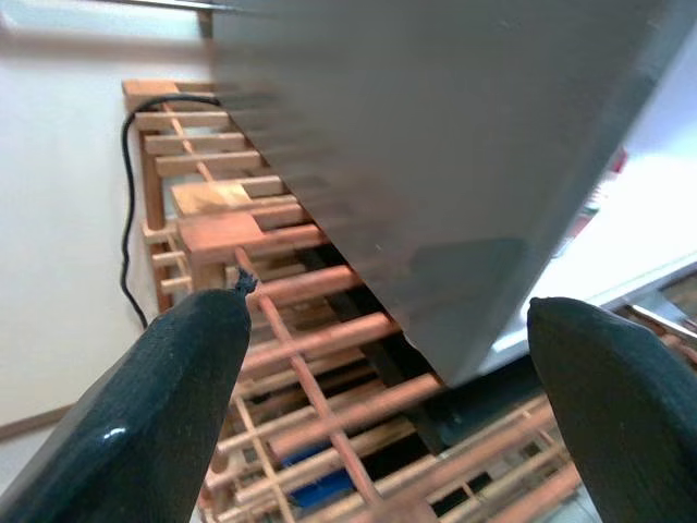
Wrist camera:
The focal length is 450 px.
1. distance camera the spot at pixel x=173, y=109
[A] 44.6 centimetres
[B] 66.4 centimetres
A
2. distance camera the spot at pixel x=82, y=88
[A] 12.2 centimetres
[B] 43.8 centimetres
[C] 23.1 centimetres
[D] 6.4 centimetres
B
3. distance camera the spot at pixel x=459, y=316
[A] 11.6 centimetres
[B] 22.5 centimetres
B
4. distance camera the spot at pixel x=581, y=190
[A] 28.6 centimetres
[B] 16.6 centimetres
B
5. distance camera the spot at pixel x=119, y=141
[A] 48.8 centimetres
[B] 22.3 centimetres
A
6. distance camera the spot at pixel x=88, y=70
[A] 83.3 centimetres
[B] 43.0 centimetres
B
